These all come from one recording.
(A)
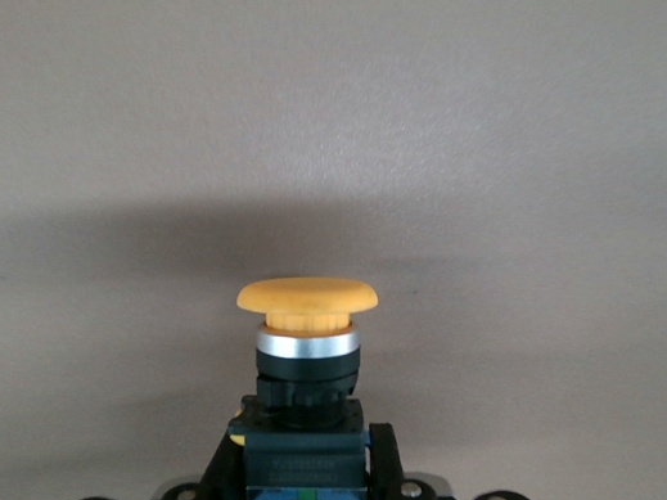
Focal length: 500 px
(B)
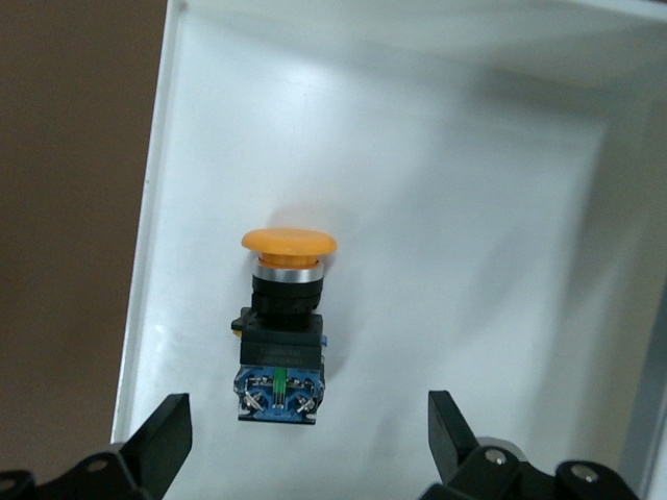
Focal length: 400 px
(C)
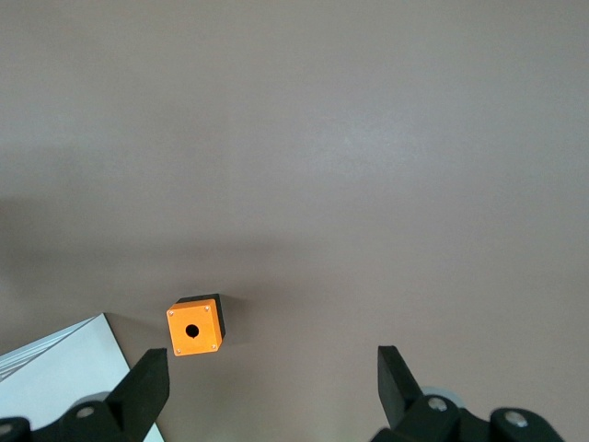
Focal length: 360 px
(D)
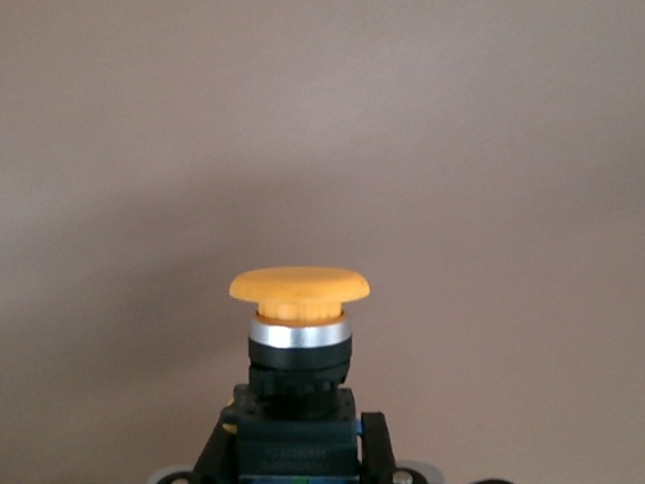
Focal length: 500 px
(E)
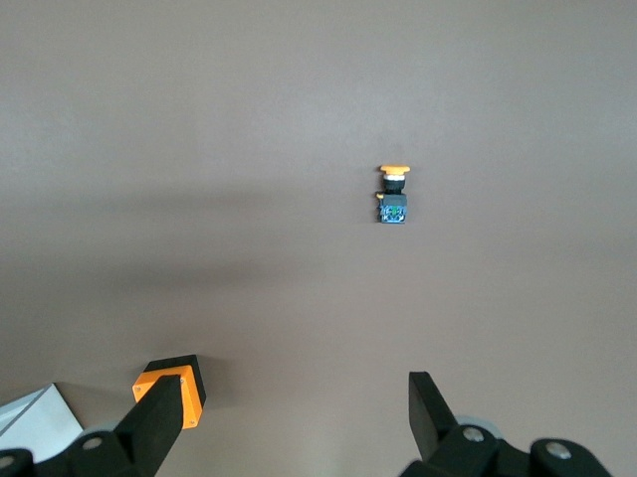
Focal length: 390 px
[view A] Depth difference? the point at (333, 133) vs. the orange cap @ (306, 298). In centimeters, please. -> About 4.8 centimeters.
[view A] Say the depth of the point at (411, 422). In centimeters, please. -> 20.0 centimeters.
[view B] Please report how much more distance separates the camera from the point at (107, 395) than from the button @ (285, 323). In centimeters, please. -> Around 4.9 centimeters, I think.
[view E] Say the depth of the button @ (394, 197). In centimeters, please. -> Its depth is about 52.7 centimeters.
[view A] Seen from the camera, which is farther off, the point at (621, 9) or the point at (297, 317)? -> The farther one is the point at (621, 9).
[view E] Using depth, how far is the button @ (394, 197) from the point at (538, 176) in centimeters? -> It's about 22.1 centimeters.
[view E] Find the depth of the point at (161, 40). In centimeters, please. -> Approximately 48.2 centimeters.
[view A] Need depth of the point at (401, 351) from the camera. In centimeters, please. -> It's roughly 19.6 centimeters from the lens.
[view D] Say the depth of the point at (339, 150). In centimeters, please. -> I'd say 39.9 centimeters.
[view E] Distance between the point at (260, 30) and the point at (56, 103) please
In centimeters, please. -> That's roughly 27.8 centimeters.
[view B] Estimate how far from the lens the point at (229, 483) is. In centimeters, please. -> That's 23.3 centimeters.
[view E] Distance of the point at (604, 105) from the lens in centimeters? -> Roughly 54.0 centimeters.
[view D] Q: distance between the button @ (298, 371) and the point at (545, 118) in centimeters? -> Straight line: 35.5 centimeters.
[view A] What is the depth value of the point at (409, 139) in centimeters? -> The camera is 18.6 centimeters from the point at (409, 139).
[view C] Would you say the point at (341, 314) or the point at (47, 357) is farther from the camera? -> The point at (341, 314) is further away.
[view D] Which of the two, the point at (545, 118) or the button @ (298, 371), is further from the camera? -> I think the point at (545, 118).
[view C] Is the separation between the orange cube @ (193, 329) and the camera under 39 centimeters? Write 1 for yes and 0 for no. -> 0
